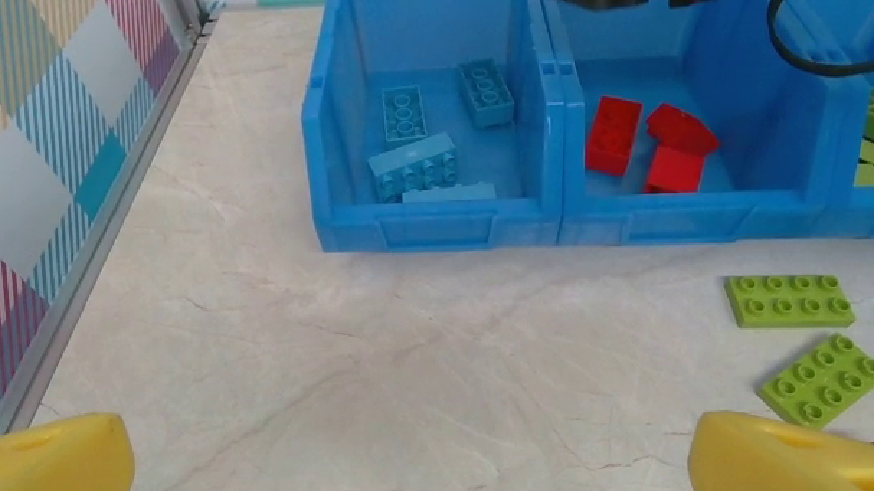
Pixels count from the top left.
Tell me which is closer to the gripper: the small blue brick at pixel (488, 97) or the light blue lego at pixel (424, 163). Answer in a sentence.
The light blue lego is nearest.
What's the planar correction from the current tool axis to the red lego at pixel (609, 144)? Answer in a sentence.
It's 0.150 meters right and 0.053 meters down in the gripper's frame.
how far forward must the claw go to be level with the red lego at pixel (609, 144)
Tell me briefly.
Approx. 0.329 meters.
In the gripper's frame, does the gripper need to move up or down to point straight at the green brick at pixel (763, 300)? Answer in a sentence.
It's down in the gripper's frame.
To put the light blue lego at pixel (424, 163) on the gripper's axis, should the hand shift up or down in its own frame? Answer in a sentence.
You'd move down.
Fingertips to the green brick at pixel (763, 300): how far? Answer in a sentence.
It measures 0.334 meters.
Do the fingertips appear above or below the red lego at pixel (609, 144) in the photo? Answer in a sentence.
The fingertips appear below the red lego at pixel (609, 144) in the photo.
